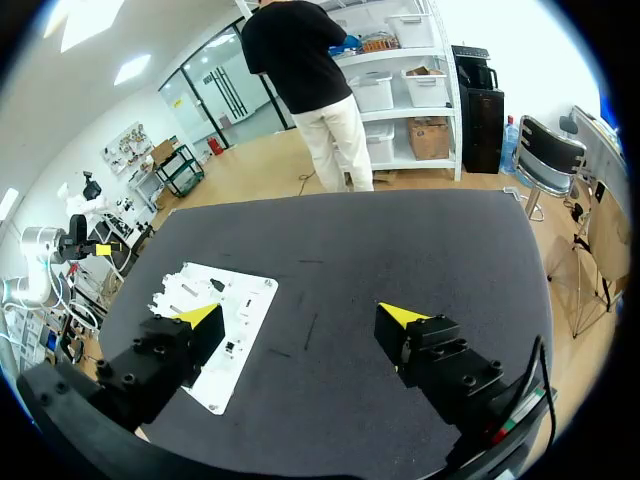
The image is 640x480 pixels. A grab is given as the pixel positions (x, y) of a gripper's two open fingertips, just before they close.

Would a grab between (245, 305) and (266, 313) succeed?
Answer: Yes

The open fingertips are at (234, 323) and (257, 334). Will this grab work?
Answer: No

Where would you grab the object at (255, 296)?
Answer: [[241, 303], [274, 312]]

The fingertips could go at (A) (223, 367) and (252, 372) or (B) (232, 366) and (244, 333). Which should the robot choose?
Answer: B

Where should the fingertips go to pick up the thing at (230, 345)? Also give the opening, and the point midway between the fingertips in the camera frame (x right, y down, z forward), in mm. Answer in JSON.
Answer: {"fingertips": [[233, 362], [243, 337]], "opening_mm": 45, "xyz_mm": [-107, 179, 278]}

